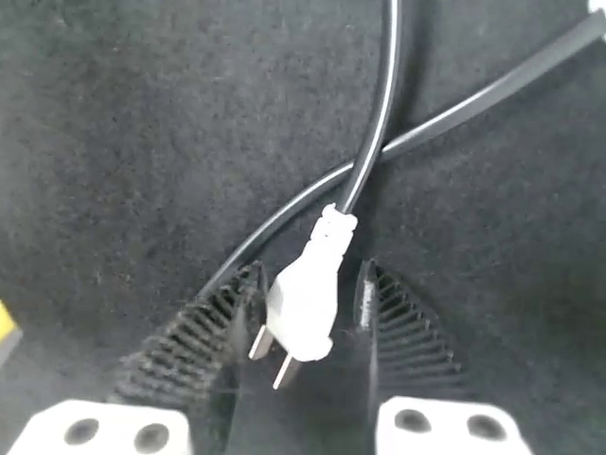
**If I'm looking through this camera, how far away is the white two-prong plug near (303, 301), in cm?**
11.1 cm

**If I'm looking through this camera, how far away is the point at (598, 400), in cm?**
12.3 cm

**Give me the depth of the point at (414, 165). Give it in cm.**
11.3 cm

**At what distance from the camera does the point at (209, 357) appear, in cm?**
9.3 cm

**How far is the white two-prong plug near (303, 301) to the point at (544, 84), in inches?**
3.1 in

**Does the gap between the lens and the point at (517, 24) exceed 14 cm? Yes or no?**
no

